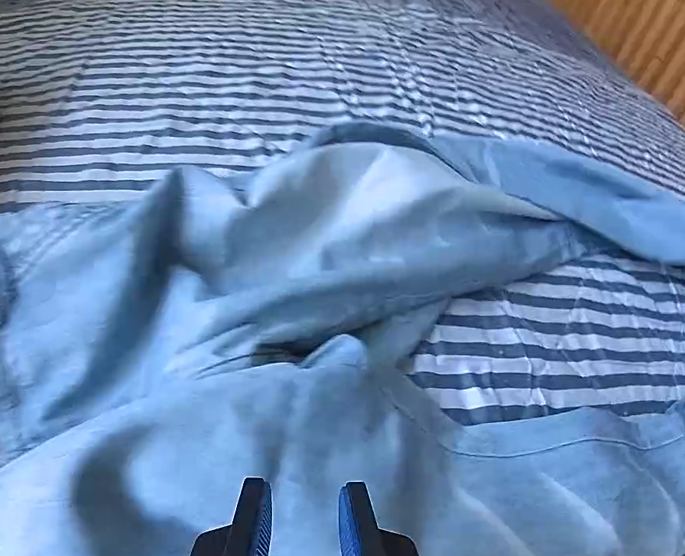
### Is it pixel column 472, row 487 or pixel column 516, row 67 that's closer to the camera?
pixel column 472, row 487

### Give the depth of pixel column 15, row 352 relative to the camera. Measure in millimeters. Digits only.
206

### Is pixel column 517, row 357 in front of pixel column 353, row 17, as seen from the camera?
Yes.

